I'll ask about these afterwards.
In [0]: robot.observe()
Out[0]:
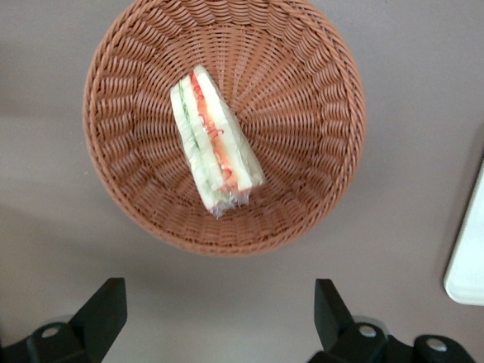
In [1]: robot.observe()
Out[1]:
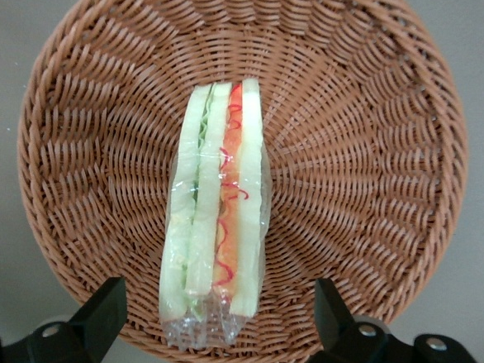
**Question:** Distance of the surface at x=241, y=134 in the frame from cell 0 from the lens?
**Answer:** About 317 millimeters.

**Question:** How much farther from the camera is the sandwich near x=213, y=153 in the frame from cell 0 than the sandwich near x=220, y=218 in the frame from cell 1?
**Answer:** 124 millimeters.

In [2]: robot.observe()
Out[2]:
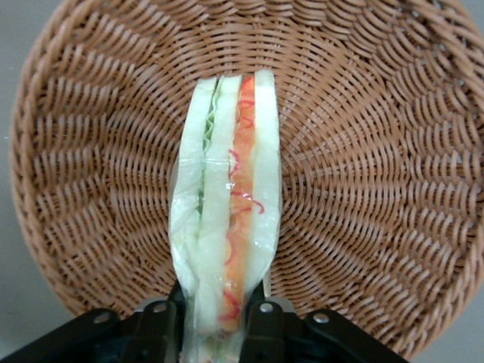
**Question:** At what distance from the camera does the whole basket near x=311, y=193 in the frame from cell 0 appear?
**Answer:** About 370 millimeters.

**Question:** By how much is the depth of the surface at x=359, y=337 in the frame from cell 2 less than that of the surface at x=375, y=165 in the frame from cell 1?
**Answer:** 147 millimeters.

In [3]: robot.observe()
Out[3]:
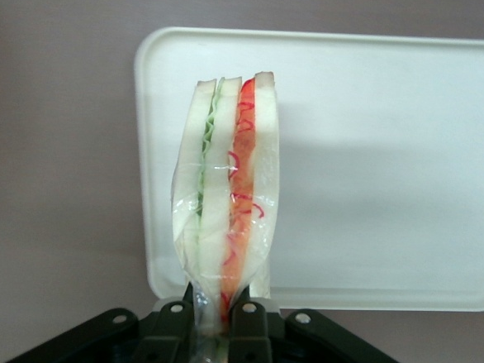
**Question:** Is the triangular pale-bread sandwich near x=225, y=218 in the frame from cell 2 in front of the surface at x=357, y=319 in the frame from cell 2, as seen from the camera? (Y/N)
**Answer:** Y.

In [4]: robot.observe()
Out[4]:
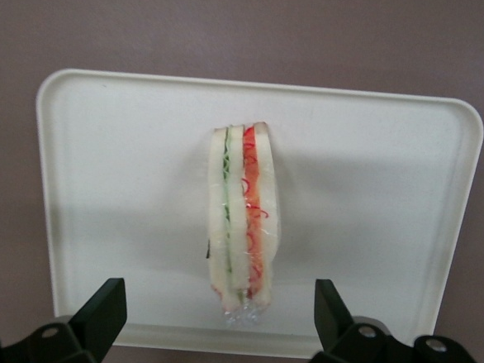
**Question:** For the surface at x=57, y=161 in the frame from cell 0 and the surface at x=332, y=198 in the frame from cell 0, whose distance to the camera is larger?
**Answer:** The surface at x=57, y=161 in the frame from cell 0.

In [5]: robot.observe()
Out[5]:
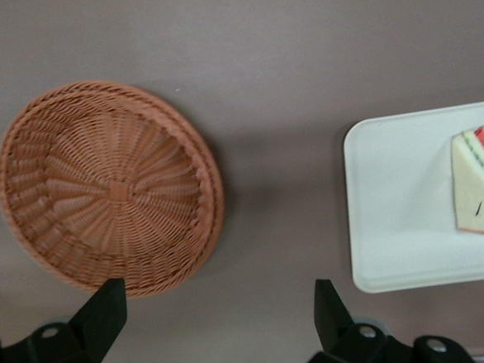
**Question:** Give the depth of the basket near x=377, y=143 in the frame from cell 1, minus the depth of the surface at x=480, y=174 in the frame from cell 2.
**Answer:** 68 millimeters.

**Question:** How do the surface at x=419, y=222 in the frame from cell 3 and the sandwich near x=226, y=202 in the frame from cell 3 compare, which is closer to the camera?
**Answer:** The sandwich near x=226, y=202 in the frame from cell 3.

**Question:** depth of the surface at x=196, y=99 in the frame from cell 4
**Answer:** About 275 millimeters.

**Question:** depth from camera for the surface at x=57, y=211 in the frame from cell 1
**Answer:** About 232 millimeters.

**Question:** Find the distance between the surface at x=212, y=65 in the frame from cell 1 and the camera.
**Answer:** About 232 millimeters.

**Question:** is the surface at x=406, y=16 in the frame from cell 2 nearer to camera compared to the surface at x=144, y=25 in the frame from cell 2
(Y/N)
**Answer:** Y.

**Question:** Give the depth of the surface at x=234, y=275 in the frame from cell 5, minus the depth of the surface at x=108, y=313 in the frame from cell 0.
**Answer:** 368 millimeters.

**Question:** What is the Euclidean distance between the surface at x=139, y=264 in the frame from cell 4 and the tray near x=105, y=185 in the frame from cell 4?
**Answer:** About 84 millimeters.

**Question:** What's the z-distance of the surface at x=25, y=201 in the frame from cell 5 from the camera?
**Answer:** About 435 millimeters.

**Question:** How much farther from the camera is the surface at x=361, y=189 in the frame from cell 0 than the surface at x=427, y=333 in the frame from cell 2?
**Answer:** 207 millimeters.

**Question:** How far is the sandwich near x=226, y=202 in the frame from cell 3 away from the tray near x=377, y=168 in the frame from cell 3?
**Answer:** About 220 millimeters.

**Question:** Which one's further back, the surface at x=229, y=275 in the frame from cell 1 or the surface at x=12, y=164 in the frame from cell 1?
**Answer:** The surface at x=12, y=164 in the frame from cell 1.

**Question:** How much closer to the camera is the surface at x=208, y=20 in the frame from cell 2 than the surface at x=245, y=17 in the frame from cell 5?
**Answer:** 186 millimeters.

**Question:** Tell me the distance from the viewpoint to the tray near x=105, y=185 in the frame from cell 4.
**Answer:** About 297 millimeters.

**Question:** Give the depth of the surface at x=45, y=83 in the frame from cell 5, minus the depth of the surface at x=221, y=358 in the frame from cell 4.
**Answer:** 81 millimeters.

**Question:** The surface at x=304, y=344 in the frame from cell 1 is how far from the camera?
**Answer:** About 242 millimeters.

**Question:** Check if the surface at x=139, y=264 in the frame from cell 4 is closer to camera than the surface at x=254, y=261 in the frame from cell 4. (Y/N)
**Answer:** N.

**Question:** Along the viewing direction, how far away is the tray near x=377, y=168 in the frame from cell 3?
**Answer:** About 299 millimeters.

